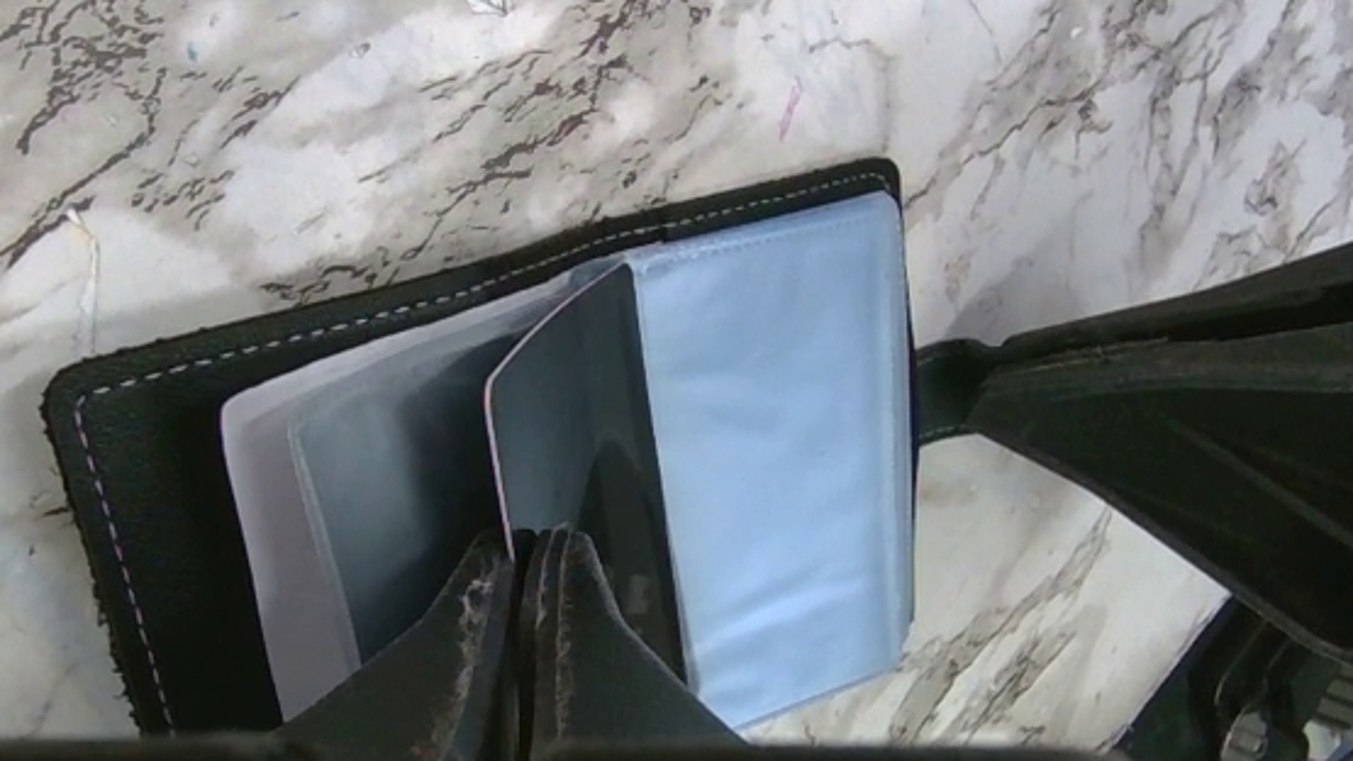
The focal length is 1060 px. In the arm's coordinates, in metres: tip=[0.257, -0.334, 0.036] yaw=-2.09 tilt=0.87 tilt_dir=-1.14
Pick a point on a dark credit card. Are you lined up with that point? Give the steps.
Dark credit card: at (578, 425)
Spot straight below the gripper: (459, 519)
Gap right in the image ≈ 0.016 m
Gap up in the image ≈ 0.014 m
Image right, in the arm's axes = (cos(yaw), sin(yaw)) = (cos(-2.09), sin(-2.09)) = (-0.496, -0.868)
Image up, in the arm's axes = (-sin(yaw), cos(yaw)) = (0.868, -0.496)
Move = gap right × image right + gap up × image up = 0.016 × (-0.496, -0.868) + 0.014 × (0.868, -0.496) = (0.004, -0.021) m
Goal = tip + move = (0.257, -0.334) + (0.004, -0.021) = (0.261, -0.355) m
Length of the move = √(0.004² + (-0.021)²) = 0.021 m
Lined up (within 0.02 m)? 0.021 ≥ 0.02, so no
